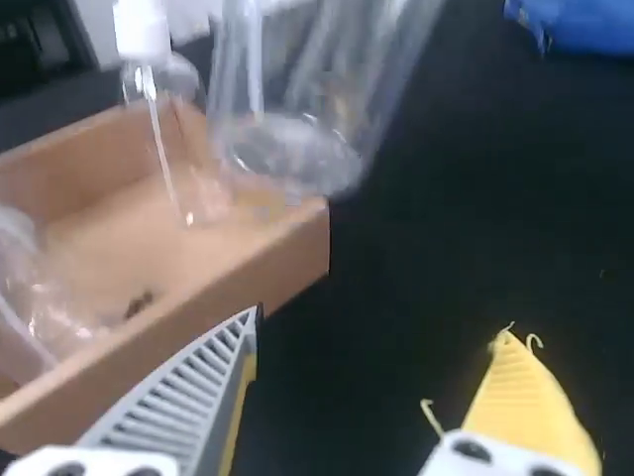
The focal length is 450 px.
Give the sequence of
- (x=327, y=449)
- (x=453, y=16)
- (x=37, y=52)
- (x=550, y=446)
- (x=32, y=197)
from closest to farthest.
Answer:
(x=550, y=446) → (x=327, y=449) → (x=32, y=197) → (x=453, y=16) → (x=37, y=52)

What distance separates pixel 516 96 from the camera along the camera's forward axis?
0.37m

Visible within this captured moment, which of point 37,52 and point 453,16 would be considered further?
point 37,52

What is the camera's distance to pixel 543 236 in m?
0.27

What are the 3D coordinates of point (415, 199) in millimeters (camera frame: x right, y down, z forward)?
(71, -21, 290)

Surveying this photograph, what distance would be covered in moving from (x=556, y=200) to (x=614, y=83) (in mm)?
163

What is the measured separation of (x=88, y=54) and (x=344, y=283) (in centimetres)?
164.9

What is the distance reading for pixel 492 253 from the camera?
10.15 inches

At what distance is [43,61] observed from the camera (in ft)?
4.70

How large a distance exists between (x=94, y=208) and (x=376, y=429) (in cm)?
21.3

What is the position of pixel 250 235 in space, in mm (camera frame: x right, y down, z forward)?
(-33, 2, 269)

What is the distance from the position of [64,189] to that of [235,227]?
0.336ft

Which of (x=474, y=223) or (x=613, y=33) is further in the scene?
(x=613, y=33)

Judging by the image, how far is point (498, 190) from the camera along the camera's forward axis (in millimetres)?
293

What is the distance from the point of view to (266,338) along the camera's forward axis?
0.23m

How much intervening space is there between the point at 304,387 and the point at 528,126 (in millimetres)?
261

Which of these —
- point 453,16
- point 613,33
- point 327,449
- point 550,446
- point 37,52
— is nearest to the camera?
point 550,446

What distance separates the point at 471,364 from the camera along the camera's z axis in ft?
0.70

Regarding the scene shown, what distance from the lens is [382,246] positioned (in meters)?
0.26

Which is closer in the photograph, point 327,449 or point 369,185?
point 327,449

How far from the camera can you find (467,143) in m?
0.33

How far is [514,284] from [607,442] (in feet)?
0.27

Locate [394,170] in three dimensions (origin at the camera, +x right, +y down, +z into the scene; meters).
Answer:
(0.062, -0.043, 0.312)
